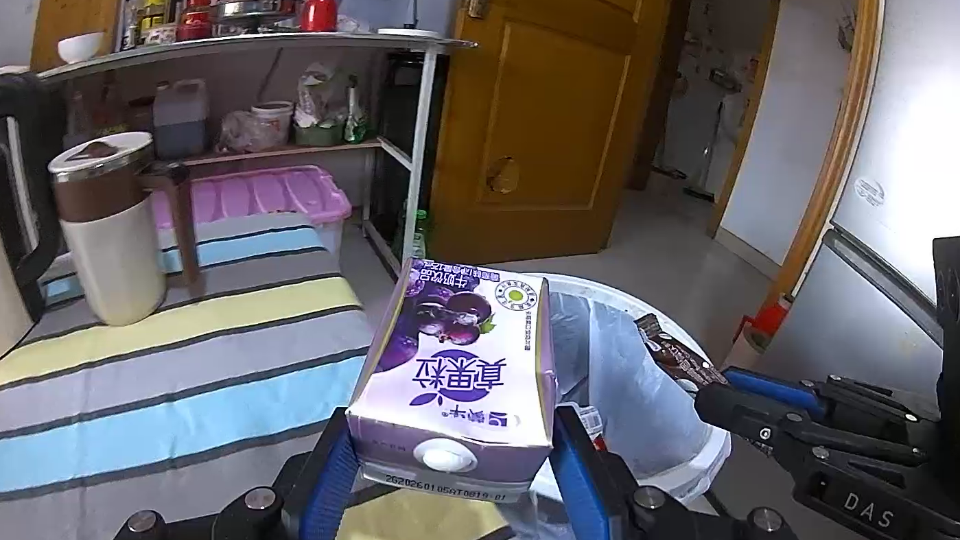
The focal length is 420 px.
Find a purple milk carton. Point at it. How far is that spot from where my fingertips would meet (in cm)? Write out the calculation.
Where the fingertips would meet: at (455, 414), depth ≈ 13.1 cm
Purple milk carton: at (462, 374), depth ≈ 11.0 cm
Forward = object depth − fingertip depth = 11.0 − 13.1 = -2.1 cm
Right of the fingertips ≈ 0.2 cm
Down from the fingertips ≈ -1.6 cm
Straight-line distance = √(forward² + right² + down²) = √((-2.1)² + 0.2² + (-1.6)²) = 2.6 cm
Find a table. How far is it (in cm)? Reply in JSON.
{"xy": [119, 409], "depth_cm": 20.0}
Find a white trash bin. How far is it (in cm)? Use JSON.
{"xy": [633, 408], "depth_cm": 37.9}
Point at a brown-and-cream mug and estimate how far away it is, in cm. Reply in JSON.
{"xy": [108, 230], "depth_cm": 21.6}
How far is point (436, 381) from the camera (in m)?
0.107
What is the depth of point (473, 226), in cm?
135.0
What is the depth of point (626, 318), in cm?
39.2
